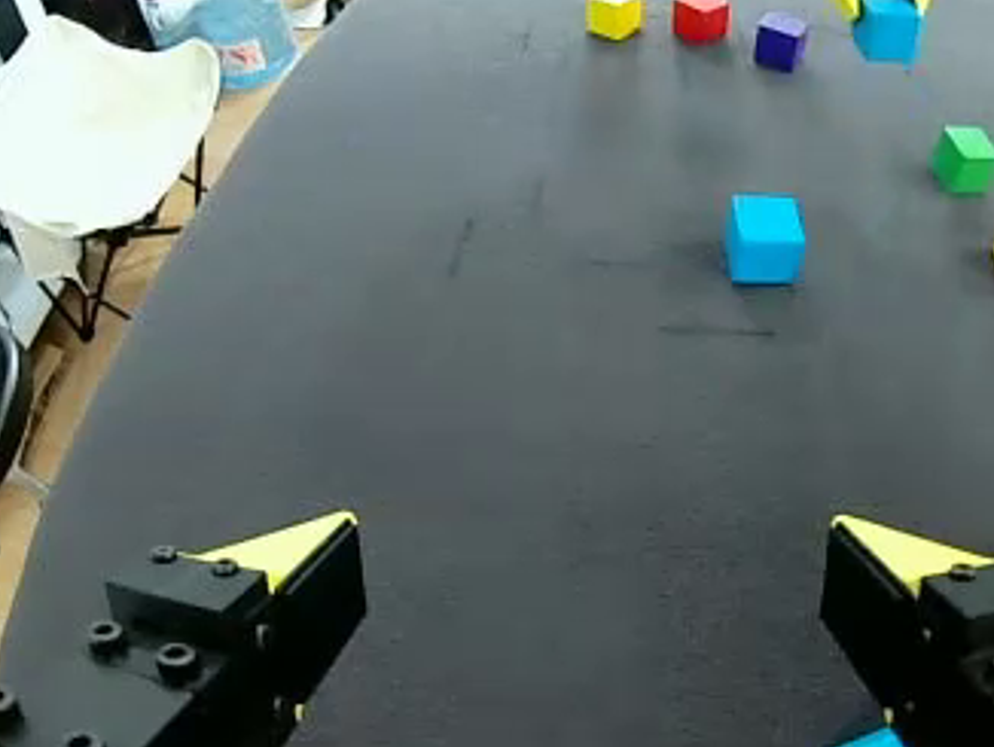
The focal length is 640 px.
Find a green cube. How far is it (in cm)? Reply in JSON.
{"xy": [965, 157], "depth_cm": 32.2}
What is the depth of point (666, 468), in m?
0.24
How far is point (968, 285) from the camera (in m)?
0.30
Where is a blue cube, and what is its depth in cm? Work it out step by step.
Pixel: (766, 230)
Edge pixels: (765, 196), (765, 285)
Apparent span = 285 - 196 = 89 px
True span ≈ 4.2 cm
Distance from the camera = focal length × true span / apparent span = 640 × 4.2 / 89 = 30.2 cm
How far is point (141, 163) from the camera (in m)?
1.01
